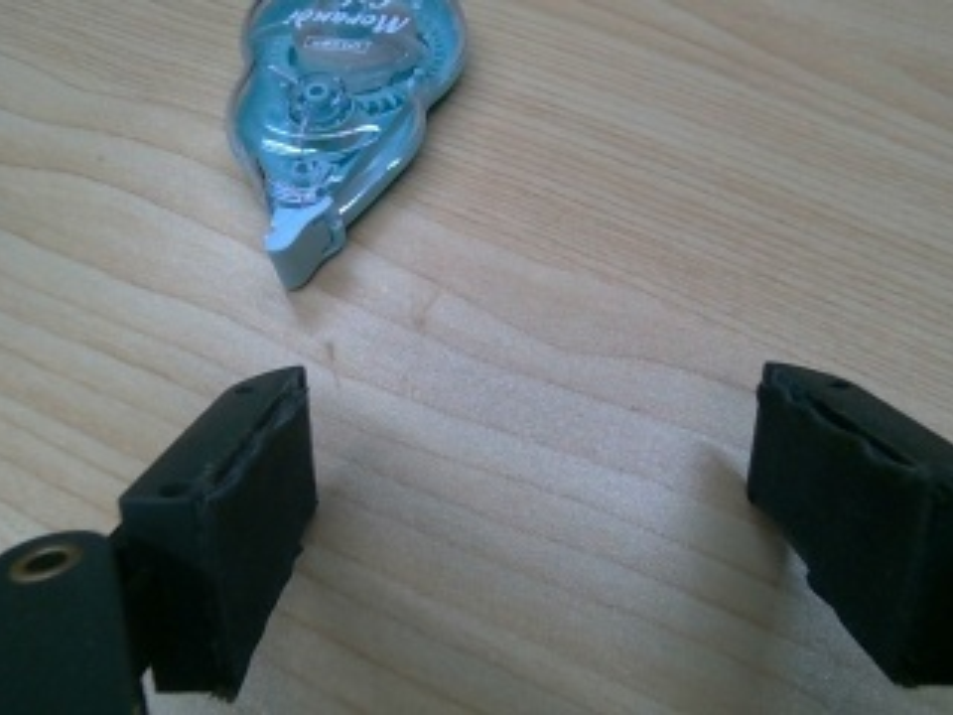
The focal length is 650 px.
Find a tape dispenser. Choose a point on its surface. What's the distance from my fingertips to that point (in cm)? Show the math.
Where the fingertips would meet: pixel (526, 407), depth ≈ 11.2 cm
Tape dispenser: pixel (340, 78), depth ≈ 13.4 cm
Forward = object depth - fingertip depth = 13.4 - 11.2 = 2.2 cm
Right of the fingertips ≈ -3.7 cm
Down from the fingertips ≈ -6.7 cm
Straight-line distance = √(forward² + right² + down²) = √(2.2² + (-3.7)² + (-6.7)²) = 8.0 cm
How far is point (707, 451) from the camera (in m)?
0.109
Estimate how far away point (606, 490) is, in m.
0.105
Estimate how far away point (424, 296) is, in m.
0.124
